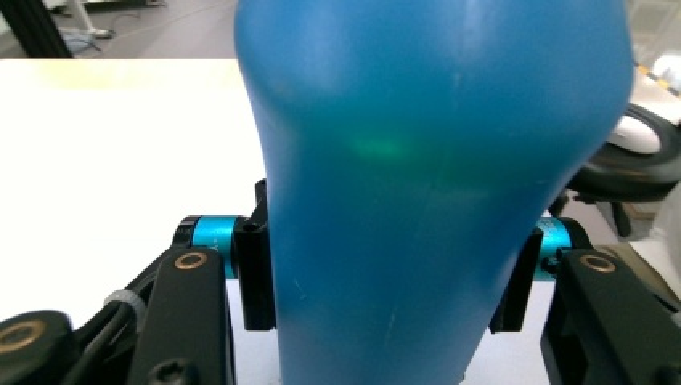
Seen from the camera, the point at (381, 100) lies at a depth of 44 mm.
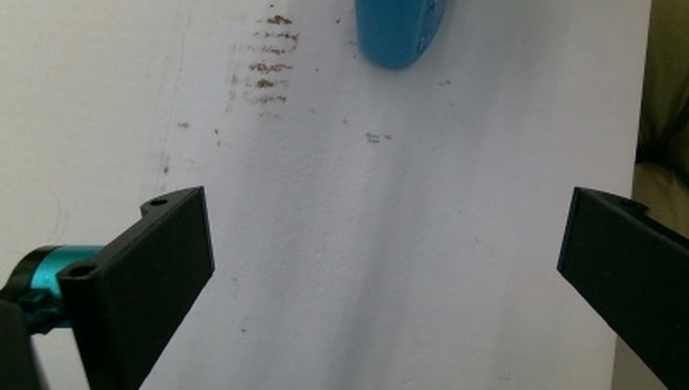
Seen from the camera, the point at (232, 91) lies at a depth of 250 mm.
